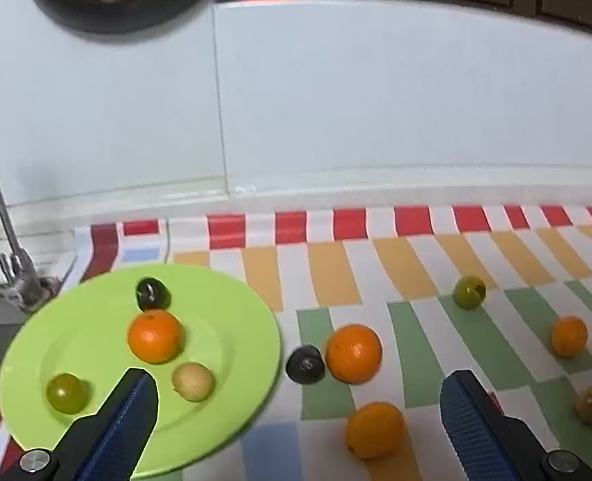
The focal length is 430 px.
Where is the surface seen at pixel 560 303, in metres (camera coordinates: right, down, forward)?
(0.251, 0.057, 0.347)

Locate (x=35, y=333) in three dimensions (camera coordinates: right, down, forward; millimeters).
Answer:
(-218, 75, 305)

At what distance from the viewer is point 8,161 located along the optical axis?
41.1cm

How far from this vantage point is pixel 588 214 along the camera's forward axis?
1.613 feet

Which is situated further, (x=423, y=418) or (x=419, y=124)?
(x=419, y=124)

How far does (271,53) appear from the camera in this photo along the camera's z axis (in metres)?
0.399

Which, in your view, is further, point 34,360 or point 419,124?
point 419,124

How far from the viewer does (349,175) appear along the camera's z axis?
0.474 m

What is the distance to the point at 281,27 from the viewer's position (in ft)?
1.269

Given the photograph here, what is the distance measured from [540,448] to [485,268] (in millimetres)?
358

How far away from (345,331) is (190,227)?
240 millimetres

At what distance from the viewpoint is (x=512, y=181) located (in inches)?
19.25

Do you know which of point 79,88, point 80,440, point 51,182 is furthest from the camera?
point 51,182

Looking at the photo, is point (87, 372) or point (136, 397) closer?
point (136, 397)

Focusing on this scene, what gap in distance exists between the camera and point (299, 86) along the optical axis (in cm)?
42.0

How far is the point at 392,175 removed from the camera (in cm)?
47.8

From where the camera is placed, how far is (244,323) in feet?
1.055

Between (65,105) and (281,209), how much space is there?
0.264 metres

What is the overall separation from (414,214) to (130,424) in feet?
1.419

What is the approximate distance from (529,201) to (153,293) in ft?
1.513

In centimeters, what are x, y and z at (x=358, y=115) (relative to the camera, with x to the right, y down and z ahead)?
(6.6, -13.4, 44.1)

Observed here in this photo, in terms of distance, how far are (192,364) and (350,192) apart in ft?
0.904

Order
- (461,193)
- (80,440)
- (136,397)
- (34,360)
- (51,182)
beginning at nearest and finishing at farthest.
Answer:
(80,440), (136,397), (34,360), (51,182), (461,193)
